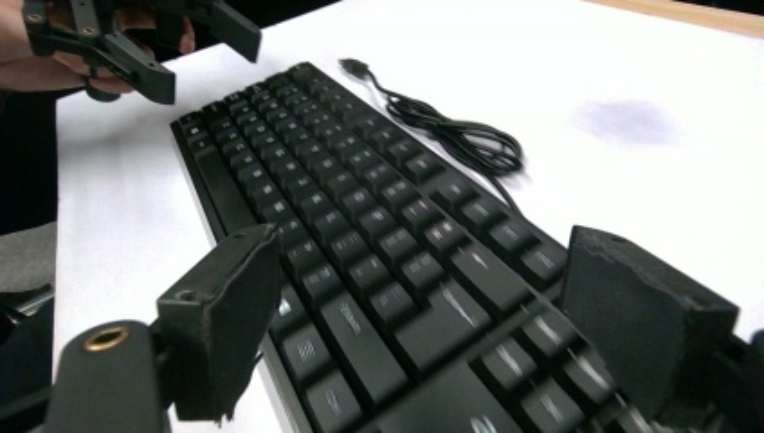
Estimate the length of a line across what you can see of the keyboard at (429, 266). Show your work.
Actual size: about 12.4 cm
Endpoints: (268, 339), (529, 222)
Apparent size = sqrt((529 - 268)^2 + (339 - 222)^2) = 286 px
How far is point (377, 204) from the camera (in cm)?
20.2
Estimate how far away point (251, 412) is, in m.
0.155
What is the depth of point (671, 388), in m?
0.063
